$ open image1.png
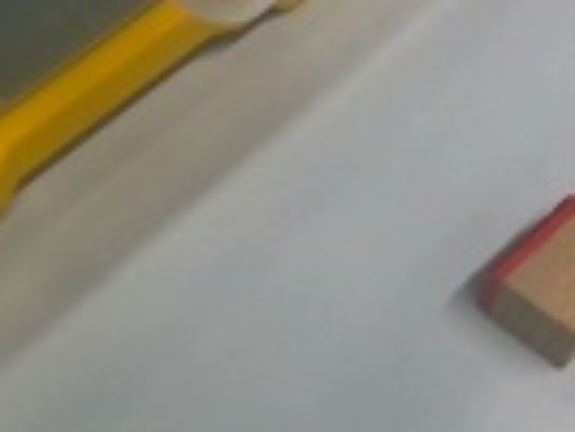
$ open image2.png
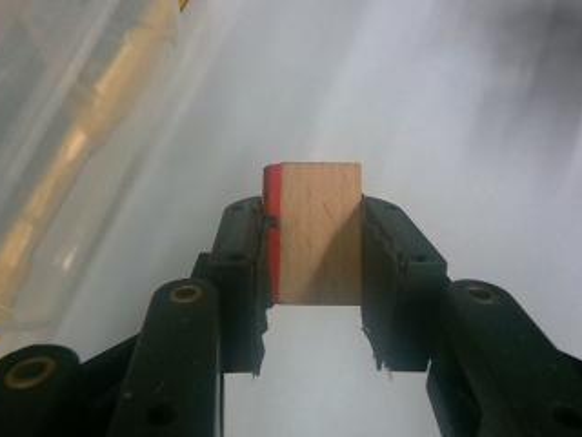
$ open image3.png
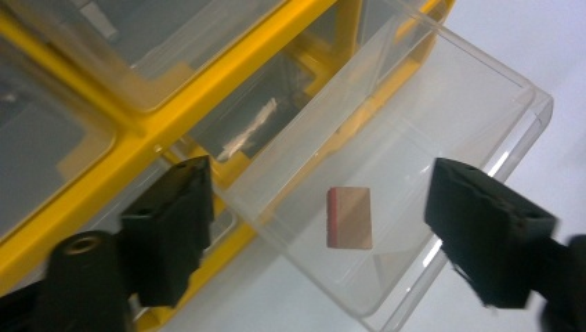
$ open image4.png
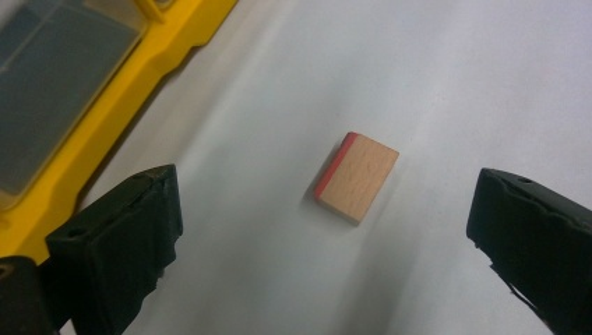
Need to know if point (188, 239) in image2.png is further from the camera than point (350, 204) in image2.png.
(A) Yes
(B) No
A
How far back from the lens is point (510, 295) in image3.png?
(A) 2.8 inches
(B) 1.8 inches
A
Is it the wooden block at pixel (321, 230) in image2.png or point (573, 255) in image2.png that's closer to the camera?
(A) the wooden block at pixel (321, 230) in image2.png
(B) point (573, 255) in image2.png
A
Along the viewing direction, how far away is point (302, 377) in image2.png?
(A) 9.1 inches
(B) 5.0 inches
A
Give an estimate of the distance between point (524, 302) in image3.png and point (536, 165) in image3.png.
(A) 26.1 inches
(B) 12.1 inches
B
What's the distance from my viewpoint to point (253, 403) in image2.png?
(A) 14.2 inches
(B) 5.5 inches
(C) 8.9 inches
C
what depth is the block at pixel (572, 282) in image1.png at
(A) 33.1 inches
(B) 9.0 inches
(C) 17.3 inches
B
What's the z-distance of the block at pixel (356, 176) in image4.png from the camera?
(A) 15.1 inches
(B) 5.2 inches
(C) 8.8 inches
B
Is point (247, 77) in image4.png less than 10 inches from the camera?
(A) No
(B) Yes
B
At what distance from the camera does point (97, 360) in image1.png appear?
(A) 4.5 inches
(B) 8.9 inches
B
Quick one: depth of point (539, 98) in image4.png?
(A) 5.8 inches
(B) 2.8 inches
A
